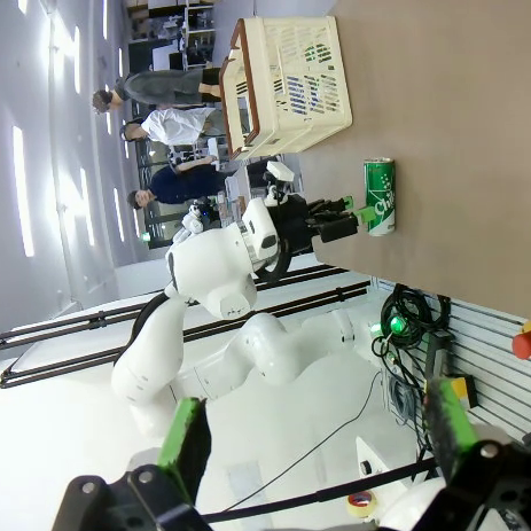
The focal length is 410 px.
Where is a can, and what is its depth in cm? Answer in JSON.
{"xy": [380, 197], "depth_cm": 70.9}
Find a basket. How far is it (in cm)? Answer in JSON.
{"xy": [288, 80], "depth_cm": 74.0}
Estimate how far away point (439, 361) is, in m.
0.88
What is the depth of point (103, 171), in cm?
527.6
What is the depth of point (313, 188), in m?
1.12
